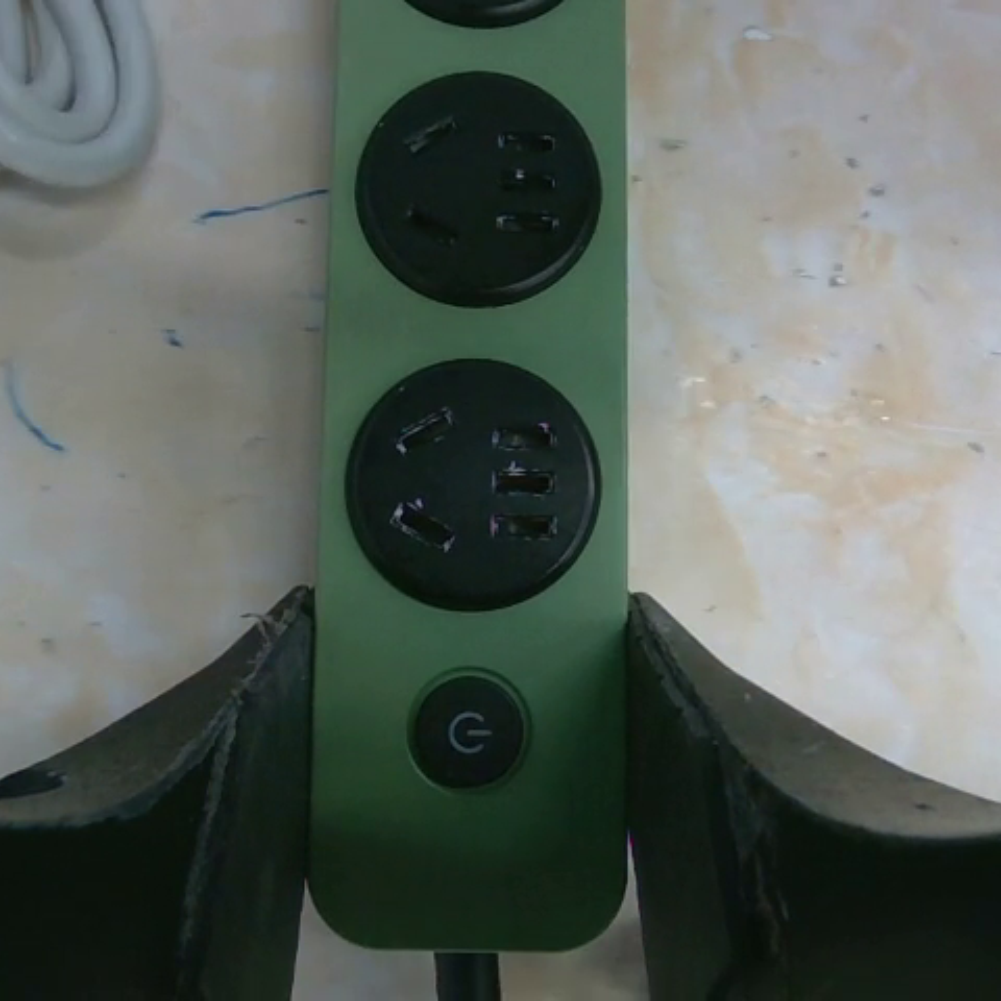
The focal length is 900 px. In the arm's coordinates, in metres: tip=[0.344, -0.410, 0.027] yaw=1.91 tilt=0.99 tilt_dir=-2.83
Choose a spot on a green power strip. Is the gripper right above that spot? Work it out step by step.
Green power strip: pixel (468, 687)
Going straight down, the gripper lands at: (473, 617)
Error right in the picture ≈ -0.001 m
Error up in the picture ≈ -0.009 m
Picture right, in the arm's axes = (cos(yaw), sin(yaw)) = (cos(1.91), sin(1.91)) = (-0.333, 0.943)
Picture up, in the arm's axes = (-sin(yaw), cos(yaw)) = (-0.943, -0.333)
Move = error right × picture right + error up × picture up = -0.001 × (-0.333, 0.943) + (-0.009) × (-0.943, -0.333) = (0.009, 0.002) m
Goal = tip + move = (0.344, -0.410) + (0.009, 0.002) = (0.353, -0.408) m
Distance to move = √(0.009² + 0.002²) = 0.009 m
Lined up (within 0.02 m)? 0.009 < 0.02, so yes
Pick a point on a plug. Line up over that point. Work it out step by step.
Plug: pixel (480, 167)
Going straight down, the gripper lands at: (473, 617)
Error right in the picture ≈ 0.000 m
Error up in the picture ≈ 0.066 m
Picture right, in the arm's axes = (cos(yaw), sin(yaw)) = (cos(1.91), sin(1.91)) = (-0.333, 0.943)
Picture up, in the arm's axes = (-sin(yaw), cos(yaw)) = (-0.943, -0.333)
Move = error right × picture right + error up × picture up = 0.000 × (-0.333, 0.943) + 0.066 × (-0.943, -0.333) = (-0.062, -0.022) m
Goal = tip + move = (0.344, -0.410) + (-0.062, -0.022) = (0.282, -0.432) m
Distance to move = √((-0.062)² + (-0.022)²) = 0.066 m
Lined up to begin with (within 0.02 m)? 0.066 ≥ 0.02, so no
